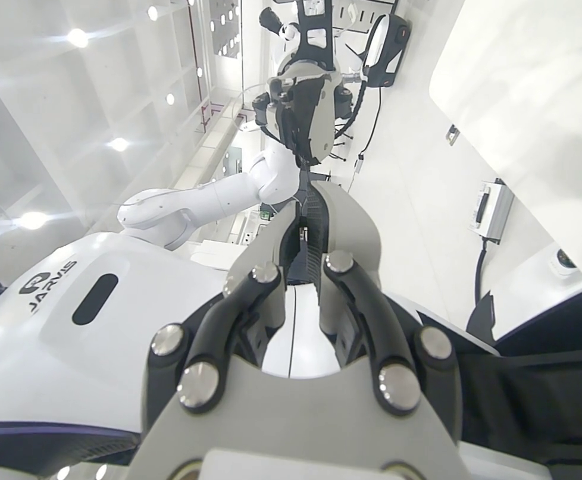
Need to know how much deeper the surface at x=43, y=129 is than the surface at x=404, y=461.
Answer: around 3.99 meters
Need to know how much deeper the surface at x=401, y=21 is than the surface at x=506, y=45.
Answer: around 1.76 meters
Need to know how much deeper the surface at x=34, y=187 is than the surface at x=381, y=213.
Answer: around 1.69 meters
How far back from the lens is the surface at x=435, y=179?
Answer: around 1.68 meters
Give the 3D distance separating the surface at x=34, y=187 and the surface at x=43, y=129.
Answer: around 0.93 meters
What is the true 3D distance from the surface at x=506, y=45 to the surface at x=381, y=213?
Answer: around 2.36 meters
